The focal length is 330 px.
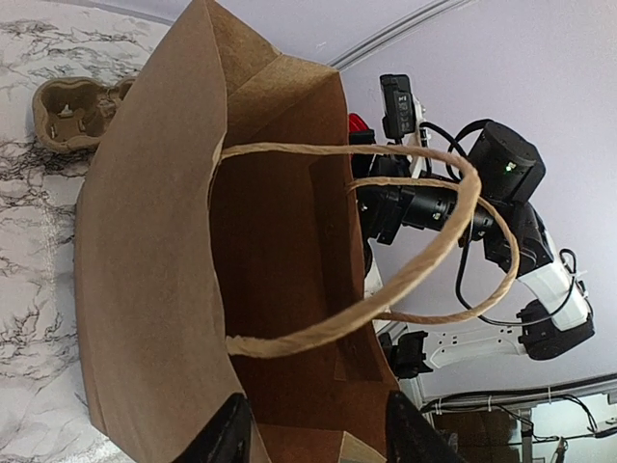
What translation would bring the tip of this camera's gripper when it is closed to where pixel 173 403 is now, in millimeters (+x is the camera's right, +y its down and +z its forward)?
(-69, 26, 39)

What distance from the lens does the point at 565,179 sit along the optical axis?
1.848 feet

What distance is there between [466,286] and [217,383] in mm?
754

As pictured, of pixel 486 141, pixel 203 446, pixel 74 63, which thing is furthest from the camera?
pixel 74 63

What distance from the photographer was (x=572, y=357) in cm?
58.7

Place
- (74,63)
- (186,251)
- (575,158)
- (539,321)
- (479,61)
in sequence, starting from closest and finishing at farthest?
1. (186,251)
2. (74,63)
3. (539,321)
4. (575,158)
5. (479,61)

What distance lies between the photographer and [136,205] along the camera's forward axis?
6.08 inches

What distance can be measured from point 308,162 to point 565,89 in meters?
0.713

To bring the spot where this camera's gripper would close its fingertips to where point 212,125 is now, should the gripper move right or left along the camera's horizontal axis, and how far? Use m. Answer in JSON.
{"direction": "left", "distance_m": 0.041}

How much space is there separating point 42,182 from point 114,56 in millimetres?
243

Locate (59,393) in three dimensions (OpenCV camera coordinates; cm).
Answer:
(-26.9, 16.4, 24.4)

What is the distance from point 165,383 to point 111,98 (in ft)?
1.245

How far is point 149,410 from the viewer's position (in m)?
0.152

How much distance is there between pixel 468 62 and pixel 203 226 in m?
0.810

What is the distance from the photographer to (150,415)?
0.498 feet

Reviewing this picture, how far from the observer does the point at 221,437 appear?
0.067 metres

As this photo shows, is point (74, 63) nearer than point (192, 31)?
No

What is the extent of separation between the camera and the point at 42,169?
0.289 meters

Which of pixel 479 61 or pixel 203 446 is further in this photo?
pixel 479 61

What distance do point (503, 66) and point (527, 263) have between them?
22.99 inches

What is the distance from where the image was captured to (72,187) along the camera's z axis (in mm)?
317

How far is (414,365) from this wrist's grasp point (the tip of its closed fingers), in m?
0.546

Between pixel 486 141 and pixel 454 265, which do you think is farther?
pixel 454 265

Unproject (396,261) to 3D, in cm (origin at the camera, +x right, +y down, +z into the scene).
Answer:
(20.8, 6.0, 80.6)

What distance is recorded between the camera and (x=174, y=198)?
129mm

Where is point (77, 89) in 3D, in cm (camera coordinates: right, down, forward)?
(-29.7, -18.6, 30.5)

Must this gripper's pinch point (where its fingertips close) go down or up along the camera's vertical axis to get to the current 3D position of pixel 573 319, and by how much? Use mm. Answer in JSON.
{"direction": "down", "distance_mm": 63}
